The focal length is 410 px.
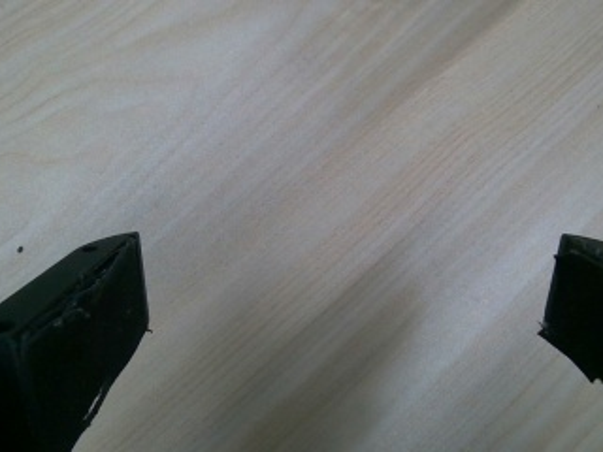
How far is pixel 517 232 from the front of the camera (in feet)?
0.461

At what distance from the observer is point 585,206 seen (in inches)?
5.65

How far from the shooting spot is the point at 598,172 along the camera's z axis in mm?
146

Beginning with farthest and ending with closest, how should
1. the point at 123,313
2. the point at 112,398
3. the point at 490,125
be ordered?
the point at 490,125 > the point at 112,398 > the point at 123,313

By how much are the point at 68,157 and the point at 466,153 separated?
136 millimetres

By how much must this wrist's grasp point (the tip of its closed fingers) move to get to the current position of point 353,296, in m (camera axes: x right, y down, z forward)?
(0.005, 0.016, 0.020)

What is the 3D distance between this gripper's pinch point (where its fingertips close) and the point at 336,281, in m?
0.024

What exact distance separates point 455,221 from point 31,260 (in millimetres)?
139

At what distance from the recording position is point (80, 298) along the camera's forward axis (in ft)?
0.214

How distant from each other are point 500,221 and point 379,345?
0.198ft

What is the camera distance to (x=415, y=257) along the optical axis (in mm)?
137

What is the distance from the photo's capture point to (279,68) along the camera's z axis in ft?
0.478

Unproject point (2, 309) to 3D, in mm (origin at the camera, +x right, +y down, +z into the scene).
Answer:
(-45, 13, 62)

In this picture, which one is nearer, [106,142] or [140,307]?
[140,307]

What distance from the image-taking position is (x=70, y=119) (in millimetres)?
138

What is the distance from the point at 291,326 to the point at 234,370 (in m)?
0.022

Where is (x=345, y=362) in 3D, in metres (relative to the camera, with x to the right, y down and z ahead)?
(0.014, 0.044, 0.130)

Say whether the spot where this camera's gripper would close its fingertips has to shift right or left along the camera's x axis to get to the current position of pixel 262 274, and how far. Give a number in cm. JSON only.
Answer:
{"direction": "left", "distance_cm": 2.4}

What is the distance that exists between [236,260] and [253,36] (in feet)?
0.265

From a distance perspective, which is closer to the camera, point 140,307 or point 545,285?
point 140,307

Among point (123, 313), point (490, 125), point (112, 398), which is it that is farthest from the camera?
point (490, 125)

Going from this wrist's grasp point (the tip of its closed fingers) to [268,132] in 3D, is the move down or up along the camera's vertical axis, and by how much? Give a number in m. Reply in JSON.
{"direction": "up", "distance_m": 0.040}

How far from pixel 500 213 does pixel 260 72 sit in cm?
9.8

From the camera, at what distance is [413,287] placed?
0.444ft

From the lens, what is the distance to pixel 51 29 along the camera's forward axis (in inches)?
5.64

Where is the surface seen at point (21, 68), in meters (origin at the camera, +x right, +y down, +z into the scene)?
(-0.095, -0.054, 0.140)
